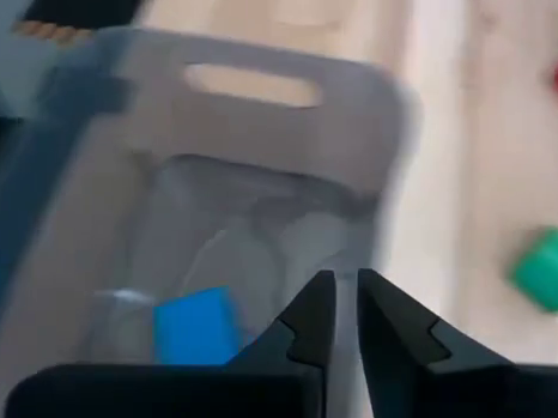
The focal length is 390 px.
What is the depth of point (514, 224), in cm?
21.0
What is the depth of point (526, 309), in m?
0.19
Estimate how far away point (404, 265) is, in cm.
20.1
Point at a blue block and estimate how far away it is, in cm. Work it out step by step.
Location: (198, 339)
Endpoints: (155, 326), (236, 326)
Span in pixels = 236 - 155 = 81 px
True span: about 3.4 cm
Depth = focal length * true span / span in pixels = 390 * 3.4 / 81 = 16.4 cm
